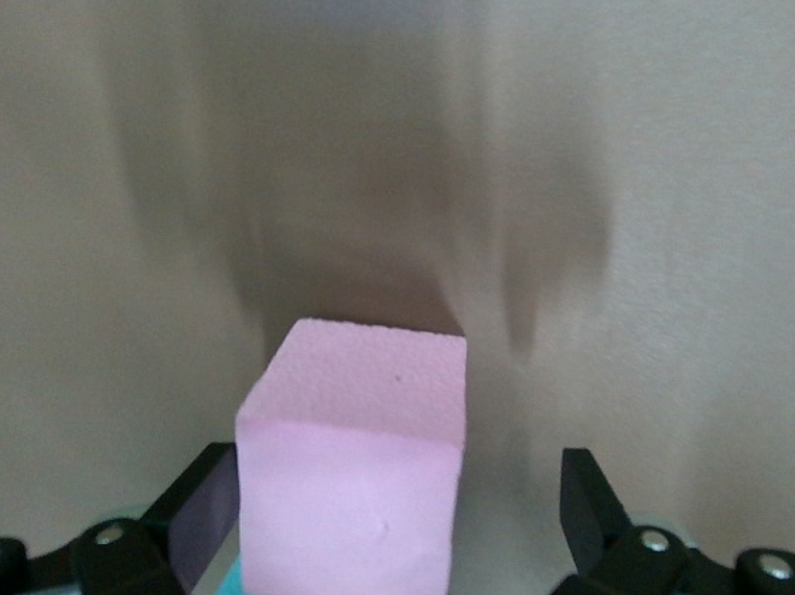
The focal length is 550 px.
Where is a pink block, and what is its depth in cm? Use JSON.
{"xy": [351, 426], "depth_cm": 13.1}
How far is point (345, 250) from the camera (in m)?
0.184
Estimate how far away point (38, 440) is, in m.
0.229
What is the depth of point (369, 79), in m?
0.166
